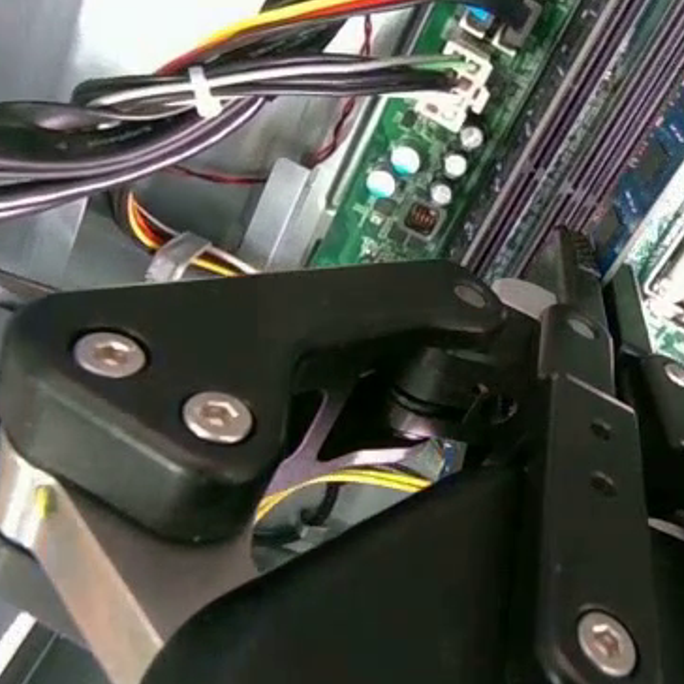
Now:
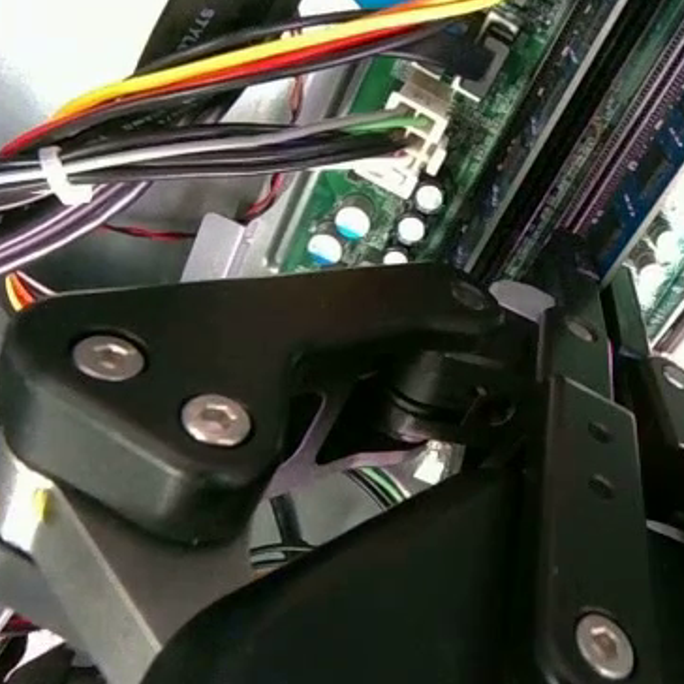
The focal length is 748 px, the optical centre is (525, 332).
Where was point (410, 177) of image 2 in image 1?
[460, 113]
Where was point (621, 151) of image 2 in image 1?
[628, 99]
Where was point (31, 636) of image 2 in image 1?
hidden
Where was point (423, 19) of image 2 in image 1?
out of view
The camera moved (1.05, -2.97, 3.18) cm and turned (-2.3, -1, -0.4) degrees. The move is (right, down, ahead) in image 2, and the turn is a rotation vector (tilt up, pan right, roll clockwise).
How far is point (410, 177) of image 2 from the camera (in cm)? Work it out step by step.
In image 1: (460, 113)
Lens distortion: small
Without the rotation = (460, 113) rotated by (2.3, 1, 0.4) degrees = (474, 80)
Parallax in y = 80 - 177 = -97 px
Pixels from centre = 80 - 332 = -252 px
Depth = (focal length * move down - pixels from centre * move ahead) / parallax = (748 * (-2.97) - (-252) * 3.18) / (-97) = (-2221.56 - (-801.36)) / (-97) = -1420.2 / (-97) = 14.6 cm
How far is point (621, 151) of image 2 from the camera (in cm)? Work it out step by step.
In image 1: (628, 99)
Lens distortion: small
Without the rotation = (628, 99) rotated by (2.3, 1, 0.4) degrees = (645, 66)
Parallax in y = 66 - 151 = -85 px
Pixels from centre = 66 - 332 = -266 px
Depth = (focal length * move down - pixels from centre * move ahead) / parallax = (748 * (-2.97) - (-266) * 3.18) / (-85) = (-2221.56 - (-845.88)) / (-85) = -1375.68 / (-85) = 16.2 cm
